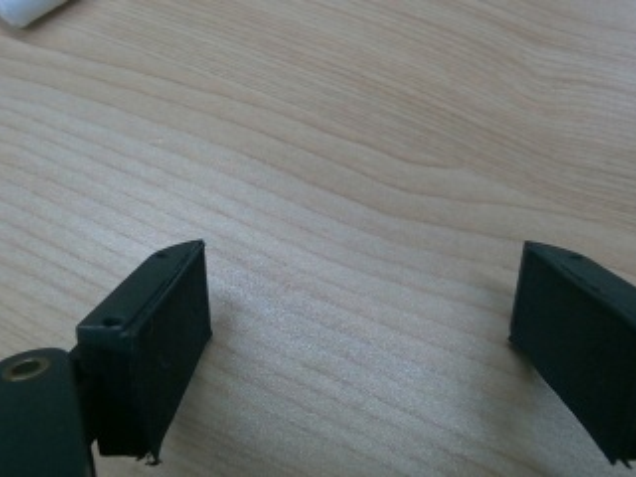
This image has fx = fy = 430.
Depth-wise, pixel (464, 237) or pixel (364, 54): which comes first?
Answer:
Pixel (464, 237)
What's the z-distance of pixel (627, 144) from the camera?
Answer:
Roughly 133 millimeters
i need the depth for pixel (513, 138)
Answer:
Roughly 134 millimeters
